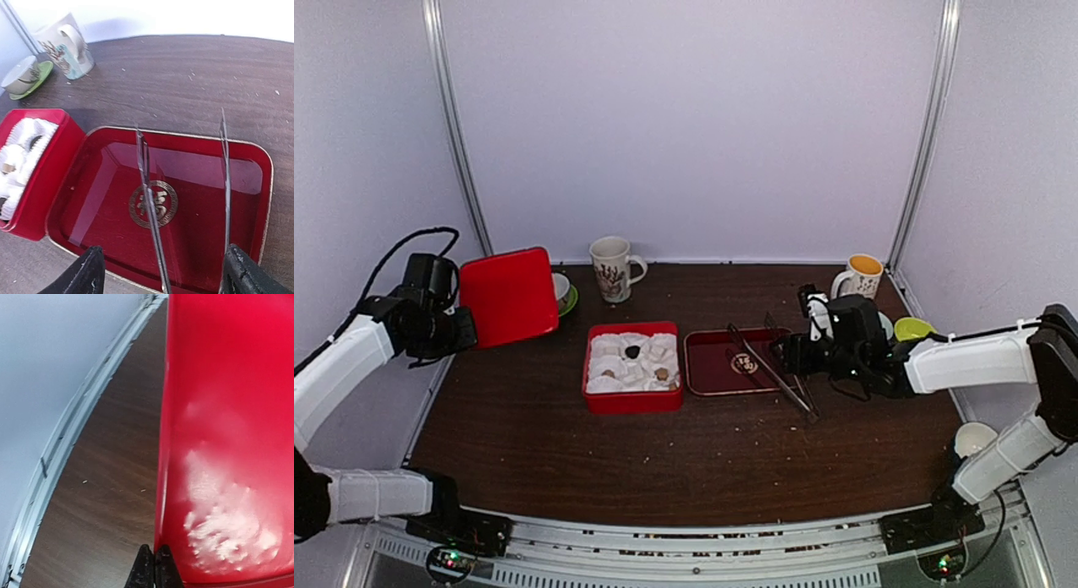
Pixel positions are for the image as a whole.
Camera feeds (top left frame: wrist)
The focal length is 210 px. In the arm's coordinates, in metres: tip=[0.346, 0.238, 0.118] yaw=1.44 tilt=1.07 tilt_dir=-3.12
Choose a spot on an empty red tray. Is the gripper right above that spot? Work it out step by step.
Empty red tray: pixel (263, 202)
Going straight down, the gripper lands at: (191, 265)
Error right in the picture ~ 0.078 m
Error up in the picture ~ 0.053 m
Picture right, in the arm's axes = (cos(yaw), sin(yaw)) = (cos(1.44), sin(1.44)) = (0.130, 0.991)
Picture up, in the arm's axes = (-sin(yaw), cos(yaw)) = (-0.991, 0.130)
Move = error right * picture right + error up * picture up = 0.078 * (0.130, 0.991) + 0.053 * (-0.991, 0.130) = (-0.042, 0.084) m
Target = tip + move = (0.346, 0.238) + (-0.042, 0.084) = (0.304, 0.322) m
Length of the move = sqrt((-0.042)**2 + 0.084**2) = 0.094 m
Lined up (within 0.02 m)? 0.094 >= 0.02, so no
